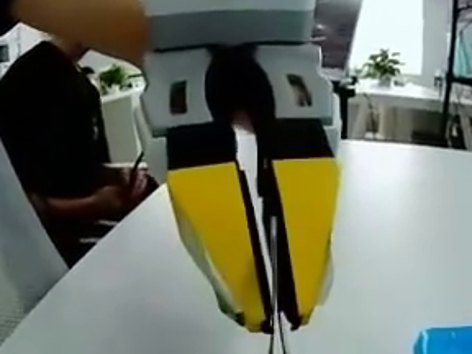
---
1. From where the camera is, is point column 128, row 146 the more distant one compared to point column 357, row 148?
Yes.
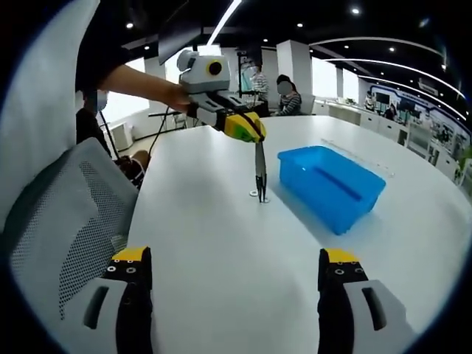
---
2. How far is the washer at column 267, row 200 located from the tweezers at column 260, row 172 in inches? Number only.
2.4
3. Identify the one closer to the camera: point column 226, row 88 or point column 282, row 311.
point column 282, row 311
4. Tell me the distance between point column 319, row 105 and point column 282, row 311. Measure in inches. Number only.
138.6
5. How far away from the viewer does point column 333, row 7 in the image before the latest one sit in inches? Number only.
32.3
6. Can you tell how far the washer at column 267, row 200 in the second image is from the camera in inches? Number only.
9.5
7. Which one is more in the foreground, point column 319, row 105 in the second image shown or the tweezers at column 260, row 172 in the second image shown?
tweezers at column 260, row 172 in the second image shown
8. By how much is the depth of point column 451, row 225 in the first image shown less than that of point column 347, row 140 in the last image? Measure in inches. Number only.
6.4
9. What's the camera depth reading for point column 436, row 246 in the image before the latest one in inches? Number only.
11.1
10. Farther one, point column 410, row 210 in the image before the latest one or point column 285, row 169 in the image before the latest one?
point column 410, row 210 in the image before the latest one
